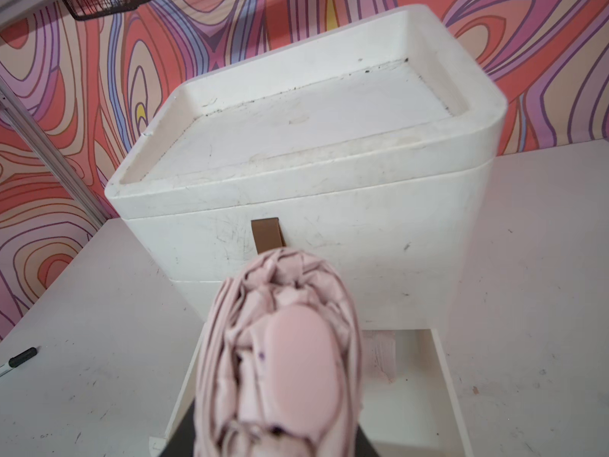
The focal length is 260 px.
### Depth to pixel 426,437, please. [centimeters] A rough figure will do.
26cm

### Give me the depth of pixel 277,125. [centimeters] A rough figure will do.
23cm

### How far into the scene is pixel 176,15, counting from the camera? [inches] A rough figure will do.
18in

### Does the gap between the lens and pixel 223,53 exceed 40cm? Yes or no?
Yes

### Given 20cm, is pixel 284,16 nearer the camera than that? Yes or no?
No

